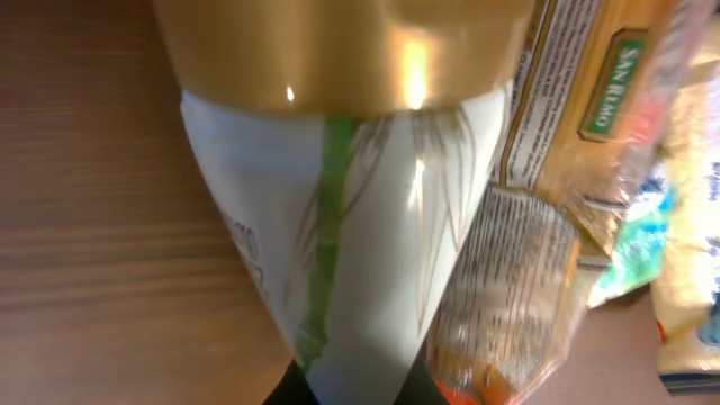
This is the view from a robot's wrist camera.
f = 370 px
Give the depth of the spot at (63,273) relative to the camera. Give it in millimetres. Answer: 160
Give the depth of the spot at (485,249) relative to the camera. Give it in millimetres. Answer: 149
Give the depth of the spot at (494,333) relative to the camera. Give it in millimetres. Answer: 156
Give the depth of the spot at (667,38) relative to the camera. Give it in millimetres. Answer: 114
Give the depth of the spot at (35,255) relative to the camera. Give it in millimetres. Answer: 154
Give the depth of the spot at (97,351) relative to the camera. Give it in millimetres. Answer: 177
